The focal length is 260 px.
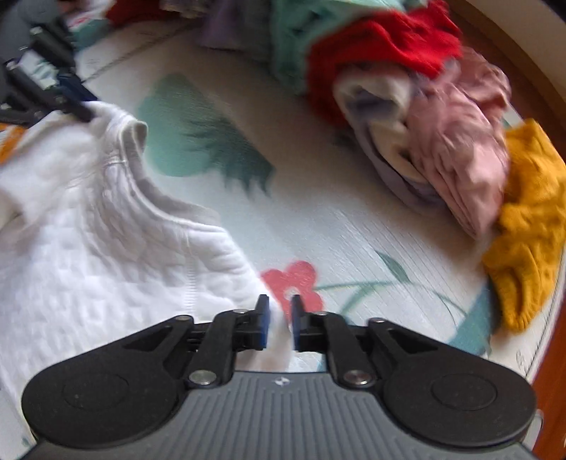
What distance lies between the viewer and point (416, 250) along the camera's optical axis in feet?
0.81

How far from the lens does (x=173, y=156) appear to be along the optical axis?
0.24 metres

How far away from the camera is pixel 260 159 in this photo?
9.80 inches

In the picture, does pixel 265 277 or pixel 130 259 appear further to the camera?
pixel 265 277

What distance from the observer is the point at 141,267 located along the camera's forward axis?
15.8cm

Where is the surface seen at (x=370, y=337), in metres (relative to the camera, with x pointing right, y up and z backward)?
(0.030, -0.033, -0.084)

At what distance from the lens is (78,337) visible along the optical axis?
5.38 inches

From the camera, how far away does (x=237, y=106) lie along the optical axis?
0.27m

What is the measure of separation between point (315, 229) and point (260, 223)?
1.96 inches

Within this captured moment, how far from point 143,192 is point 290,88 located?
219 millimetres

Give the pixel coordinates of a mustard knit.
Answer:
(531, 219)

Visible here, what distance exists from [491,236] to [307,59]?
1.000 ft

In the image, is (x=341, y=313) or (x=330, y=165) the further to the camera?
(x=330, y=165)

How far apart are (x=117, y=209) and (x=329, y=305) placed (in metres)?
0.18

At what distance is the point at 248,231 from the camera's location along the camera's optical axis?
8.99 inches

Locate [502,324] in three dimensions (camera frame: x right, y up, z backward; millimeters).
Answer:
(278, -104, -239)

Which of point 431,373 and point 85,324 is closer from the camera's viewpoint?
point 431,373

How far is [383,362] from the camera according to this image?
0.07 metres
